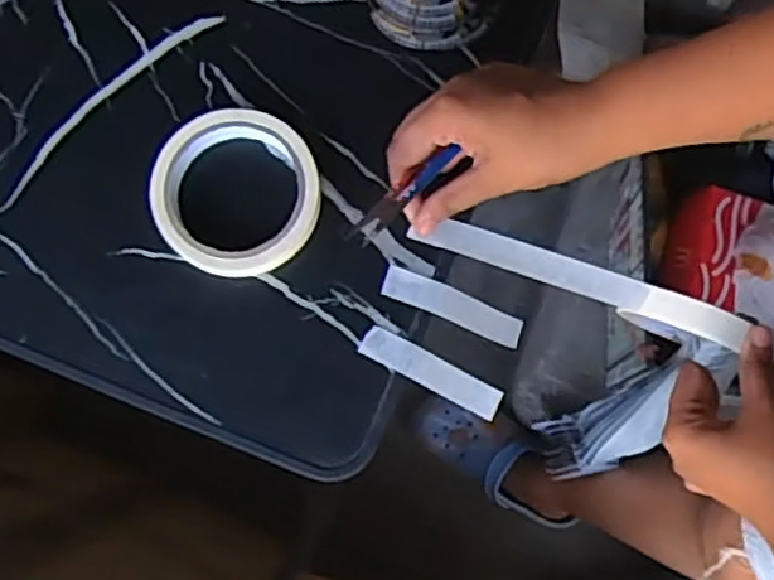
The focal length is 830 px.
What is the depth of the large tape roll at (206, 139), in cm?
48.8
